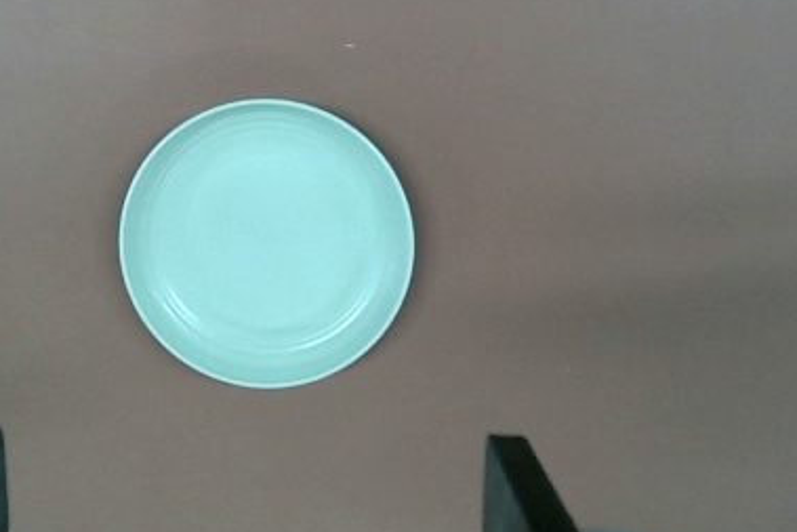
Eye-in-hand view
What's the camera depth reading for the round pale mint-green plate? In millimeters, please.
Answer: 567
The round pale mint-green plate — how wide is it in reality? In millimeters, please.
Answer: 198
